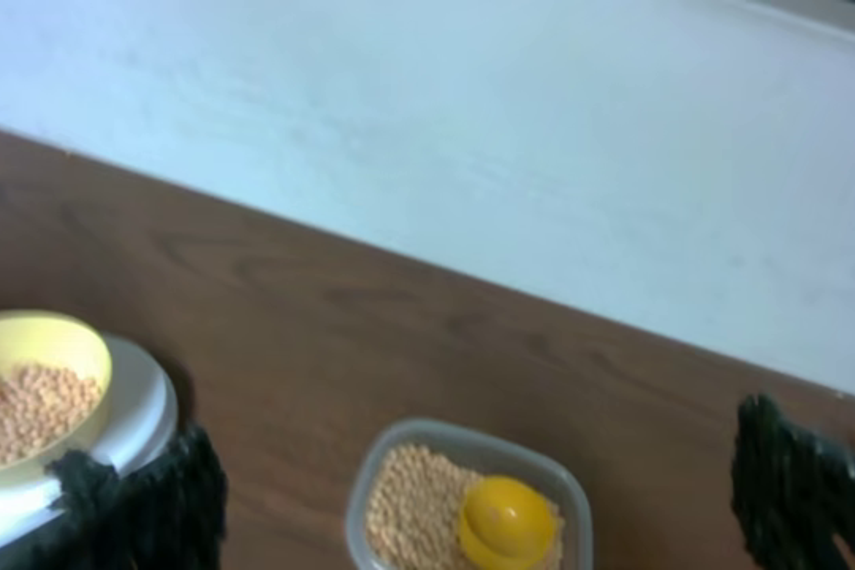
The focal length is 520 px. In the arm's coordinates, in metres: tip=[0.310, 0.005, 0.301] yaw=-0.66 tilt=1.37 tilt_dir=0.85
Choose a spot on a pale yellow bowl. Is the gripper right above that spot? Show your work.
Pale yellow bowl: pixel (15, 338)
Going straight down, the gripper lands: below the picture
Error right in the picture: about -0.261 m
Error up in the picture: about 0.204 m
Picture right, in the arm's axes = (cos(yaw), sin(yaw)) = (cos(-0.66), sin(-0.66)) = (0.790, -0.613)
Picture up, in the arm's axes = (-sin(yaw), cos(yaw)) = (0.613, 0.790)
Move = error right * picture right + error up * picture up = -0.261 * (0.790, -0.613) + 0.204 * (0.613, 0.790) = (-0.081, 0.321) m
Target = tip + move = (0.310, 0.005) + (-0.081, 0.321) = (0.229, 0.326) m
Length of the move = sqrt((-0.081)^2 + 0.321^2) = 0.331 m
Lined up (within 0.02 m)? 0.331 >= 0.02, so no
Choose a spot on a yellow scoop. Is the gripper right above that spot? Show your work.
Yellow scoop: pixel (507, 520)
Going straight down, the gripper lands: below the picture
Error right in the picture: about 0.098 m
Error up in the picture: about 0.137 m
Picture right, in the arm's axes = (cos(yaw), sin(yaw)) = (cos(-0.66), sin(-0.66)) = (0.790, -0.613)
Picture up, in the arm's axes = (-sin(yaw), cos(yaw)) = (0.613, 0.790)
Move = error right * picture right + error up * picture up = 0.098 * (0.790, -0.613) + 0.137 * (0.613, 0.790) = (0.161, 0.048) m
Target = tip + move = (0.310, 0.005) + (0.161, 0.048) = (0.471, 0.053) m
Length of the move = sqrt(0.161^2 + 0.048^2) = 0.168 m
Lined up (within 0.02 m)? 0.168 >= 0.02, so no
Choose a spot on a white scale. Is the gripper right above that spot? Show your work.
White scale: pixel (3, 513)
Going straight down, the gripper lands: below the picture
Error right in the picture: about -0.215 m
Error up in the picture: about 0.109 m
Picture right, in the arm's axes = (cos(yaw), sin(yaw)) = (cos(-0.66), sin(-0.66)) = (0.790, -0.613)
Picture up, in the arm's axes = (-sin(yaw), cos(yaw)) = (0.613, 0.790)
Move = error right * picture right + error up * picture up = -0.215 * (0.790, -0.613) + 0.109 * (0.613, 0.790) = (-0.103, 0.218) m
Target = tip + move = (0.310, 0.005) + (-0.103, 0.218) = (0.207, 0.223) m
Length of the move = sqrt((-0.103)^2 + 0.218^2) = 0.241 m
Lined up (within 0.02 m)? 0.241 >= 0.02, so no
